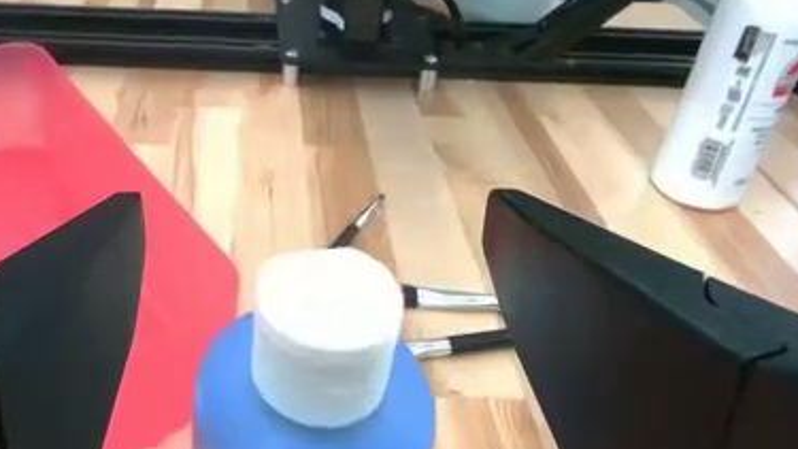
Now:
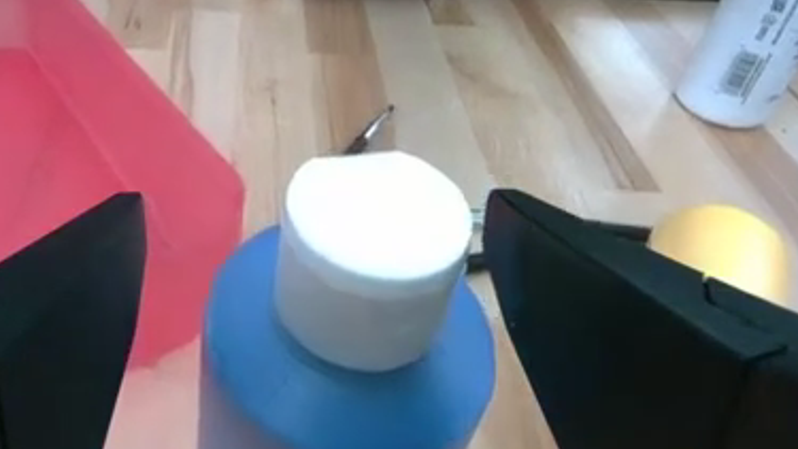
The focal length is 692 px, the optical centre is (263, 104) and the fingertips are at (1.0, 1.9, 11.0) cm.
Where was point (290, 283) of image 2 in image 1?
[262, 356]
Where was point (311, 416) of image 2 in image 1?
out of view
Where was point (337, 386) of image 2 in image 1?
[302, 440]
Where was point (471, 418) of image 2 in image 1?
out of view
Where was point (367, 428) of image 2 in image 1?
out of view
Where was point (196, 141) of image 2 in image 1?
[196, 231]
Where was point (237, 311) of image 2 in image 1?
[221, 381]
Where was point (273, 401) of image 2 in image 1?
out of view
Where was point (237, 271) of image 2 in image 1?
[221, 349]
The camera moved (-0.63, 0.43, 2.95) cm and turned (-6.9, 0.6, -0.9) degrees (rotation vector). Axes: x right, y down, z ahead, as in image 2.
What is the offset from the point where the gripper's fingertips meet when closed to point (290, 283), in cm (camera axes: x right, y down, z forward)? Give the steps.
In image 1: (262, 356)
Lens distortion: small
Corrected for the turn = (262, 356) rotated by (6.9, -0.6, 0.9) degrees = (252, 265)
Disparity in x = 252 - 290 = -38 px
Pixels from centre = 252 - 263 = -11 px
Depth = (focal length * move right - pixels from centre * move ahead) / disparity = (692 * (-0.63) - (-11) * 2.95) / (-38) = (-435.96 - (-32.45)) / (-38) = -403.51 / (-38) = 10.6 cm
Right of the camera = (x - centre x) * depth / focal length = (290 - 263) * 10.6 / 692 = 0.4 cm
Down from the camera = (y - centre y) * depth / focal length = (283 - 104) * 10.6 / 692 = 2.7 cm
Offset = (right, down, depth) - fingertips = (0.4, 2.7, 10.6) - (1.0, 1.9, 11.0) = (-0.6, 0.8, -0.4) cm
Is that point where the fingertips would close? yes
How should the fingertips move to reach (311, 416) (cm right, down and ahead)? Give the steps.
In image 1: out of view, so can't triangulate
Depth by eye ≈ 10.0 cm
Right of the camera = (x - centre x) * depth / focal length = (311 - 263) * 10.0 / 692 = 0.7 cm
Down from the camera = (y - centre y) * depth / focal length = (416 - 104) * 10.0 / 692 = 4.5 cm
Offset = (right, down, depth) - fingertips = (0.7, 4.5, 10.0) - (1.0, 1.9, 11.0) = (-0.3, 2.6, -1.0) cm
Is that point where the fingertips would close? no
